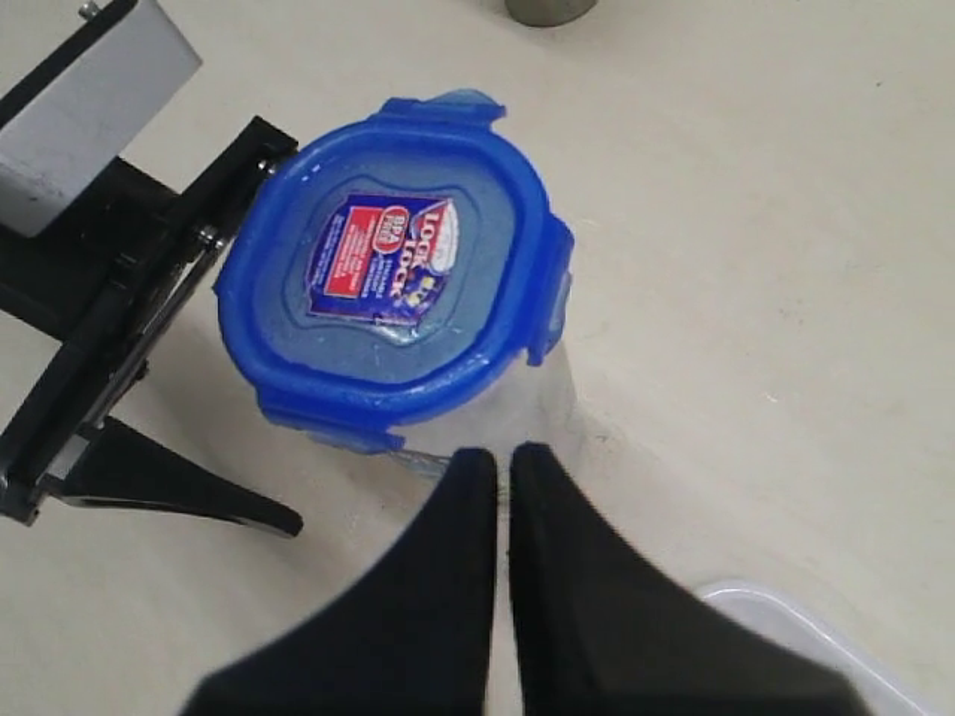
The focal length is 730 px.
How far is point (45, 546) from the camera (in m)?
0.349
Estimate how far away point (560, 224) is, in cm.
16.1
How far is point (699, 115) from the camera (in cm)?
37.1
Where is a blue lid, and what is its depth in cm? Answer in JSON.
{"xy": [396, 267], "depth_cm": 15.6}
